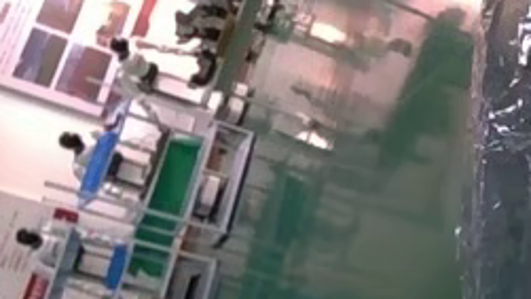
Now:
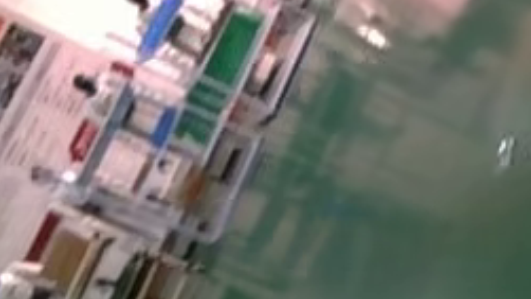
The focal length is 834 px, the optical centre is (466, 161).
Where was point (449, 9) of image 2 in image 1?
[384, 102]
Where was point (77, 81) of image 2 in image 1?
[20, 236]
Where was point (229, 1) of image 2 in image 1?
[165, 129]
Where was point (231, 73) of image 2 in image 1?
[177, 201]
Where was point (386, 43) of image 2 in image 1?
[327, 145]
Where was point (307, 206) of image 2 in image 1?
out of view
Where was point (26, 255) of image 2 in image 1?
out of view
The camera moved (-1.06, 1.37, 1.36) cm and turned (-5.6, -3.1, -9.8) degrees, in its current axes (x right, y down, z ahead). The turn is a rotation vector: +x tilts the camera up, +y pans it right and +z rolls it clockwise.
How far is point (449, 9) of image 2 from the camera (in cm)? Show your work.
Match in image 1: (384, 102)
Lens distortion: small
Corrected for the turn = (384, 102) rotated by (5.6, 3.1, 9.8) degrees = (447, 11)
Disparity in x = 447 - 449 = -2 px, too small to triangulate
Depth ≈ 439.1 cm
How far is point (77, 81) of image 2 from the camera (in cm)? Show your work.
Match in image 1: (20, 236)
Lens distortion: small
Corrected for the turn = (20, 236) rotated by (5.6, 3.1, 9.8) degrees = (77, 83)
Disparity in y = 83 - 81 = 2 px, too small to triangulate
Depth ≈ 666.4 cm
